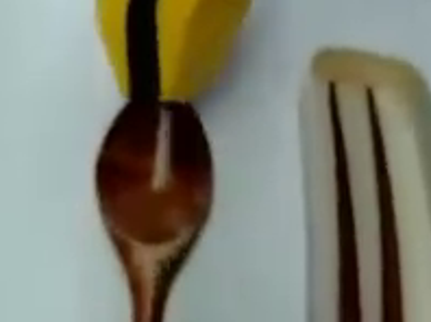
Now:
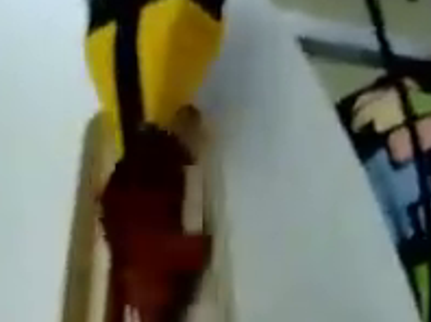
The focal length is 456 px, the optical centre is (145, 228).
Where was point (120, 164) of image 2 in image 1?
moved
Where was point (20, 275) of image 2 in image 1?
[240, 217]
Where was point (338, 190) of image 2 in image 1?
out of view
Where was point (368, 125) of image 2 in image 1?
out of view
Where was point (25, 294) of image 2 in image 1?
[249, 241]
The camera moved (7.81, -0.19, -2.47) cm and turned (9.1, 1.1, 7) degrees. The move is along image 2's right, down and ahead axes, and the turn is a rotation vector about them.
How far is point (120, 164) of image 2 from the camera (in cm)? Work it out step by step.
In image 1: it moved, so can't triangulate
Depth by eye: about 17.0 cm
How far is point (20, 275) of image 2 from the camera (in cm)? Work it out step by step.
In image 1: (240, 217)
Lens distortion: small
With the camera's turn undone = (240, 217) rotated by (-9.1, -1.1, -7) degrees = (234, 278)
Disparity in x = 234 - 20 = 214 px
Pixels from centre = 234 - 145 = 89 px
Depth = (focal length * move right - pixels from centre * move ahead) / disparity = (456 * 7.81 - 89 * (-2.47)) / 214 = (3561.36 - (-219.83)) / 214 = 3781.19 / 214 = 17.7 cm
